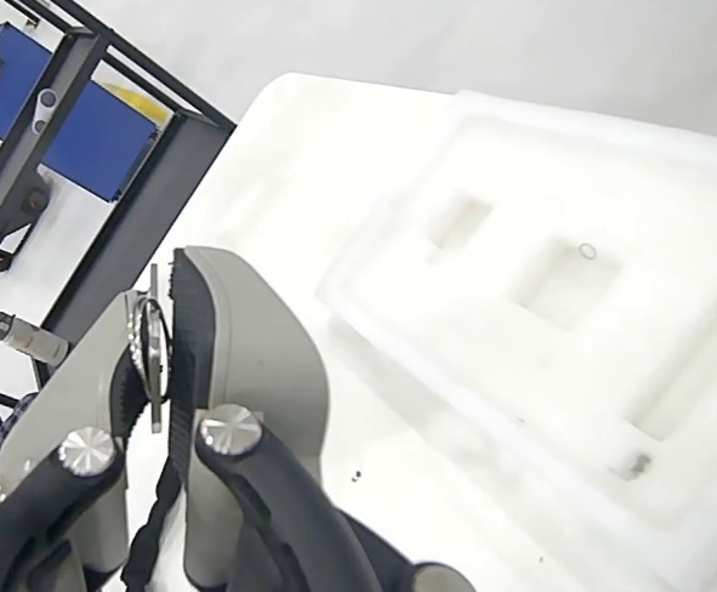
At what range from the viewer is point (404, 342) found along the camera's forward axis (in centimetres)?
44.7

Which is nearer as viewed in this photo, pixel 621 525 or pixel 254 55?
pixel 621 525

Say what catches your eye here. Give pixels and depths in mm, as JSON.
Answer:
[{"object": "key", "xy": [151, 341], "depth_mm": 101}]

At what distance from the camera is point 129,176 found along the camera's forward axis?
2201 millimetres

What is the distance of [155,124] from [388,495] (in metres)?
2.167

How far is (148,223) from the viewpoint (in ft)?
4.236

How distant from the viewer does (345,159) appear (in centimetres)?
61.5

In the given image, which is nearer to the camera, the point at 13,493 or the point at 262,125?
the point at 13,493

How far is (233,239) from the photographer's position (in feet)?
2.252

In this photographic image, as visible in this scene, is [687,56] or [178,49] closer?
[687,56]

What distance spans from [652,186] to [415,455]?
226 mm

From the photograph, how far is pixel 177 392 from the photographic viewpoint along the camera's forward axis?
10.3 centimetres

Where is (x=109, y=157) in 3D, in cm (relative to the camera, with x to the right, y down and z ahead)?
(-96.7, -56.0, 211.3)

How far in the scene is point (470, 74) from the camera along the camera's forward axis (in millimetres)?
1479

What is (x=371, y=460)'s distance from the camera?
0.460m

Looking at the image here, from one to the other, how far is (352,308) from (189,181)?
89.0cm

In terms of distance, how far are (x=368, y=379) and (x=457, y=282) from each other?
0.361ft

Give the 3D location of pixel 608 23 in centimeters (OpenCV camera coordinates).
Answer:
(48.9, -54.7, 129.8)
